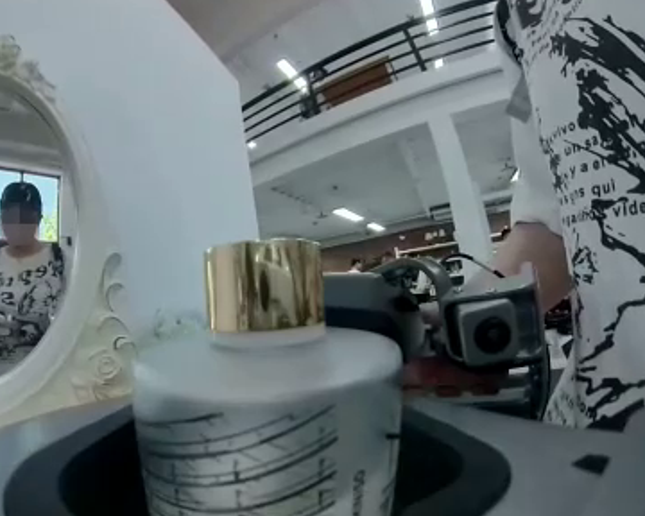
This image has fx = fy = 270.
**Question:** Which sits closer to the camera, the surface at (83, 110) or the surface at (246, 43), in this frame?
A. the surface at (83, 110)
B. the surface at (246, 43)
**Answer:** A.

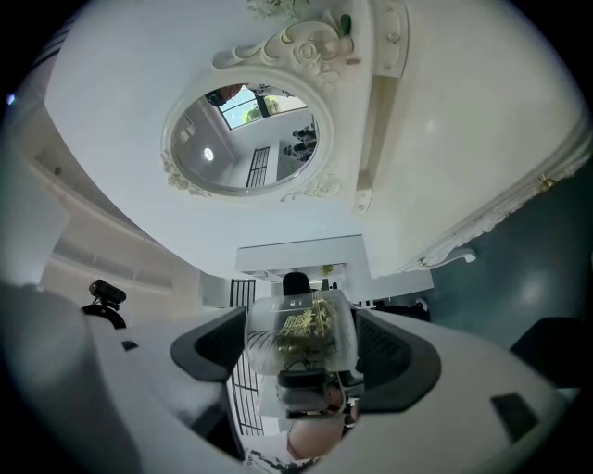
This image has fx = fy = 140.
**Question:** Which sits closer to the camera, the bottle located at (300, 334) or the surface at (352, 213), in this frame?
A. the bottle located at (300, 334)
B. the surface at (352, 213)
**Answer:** A.

